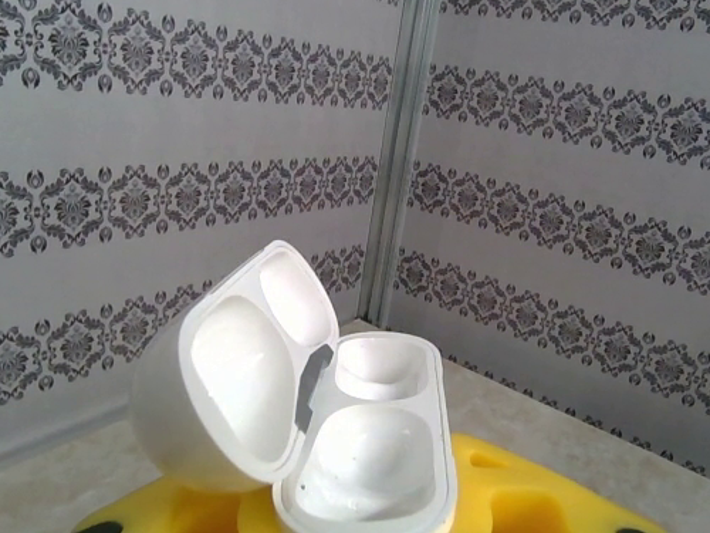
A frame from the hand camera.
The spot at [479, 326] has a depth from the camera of 795 millimeters.
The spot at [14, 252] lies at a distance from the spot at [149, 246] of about 124 millimeters.
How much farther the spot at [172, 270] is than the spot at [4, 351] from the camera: 112 millimeters.
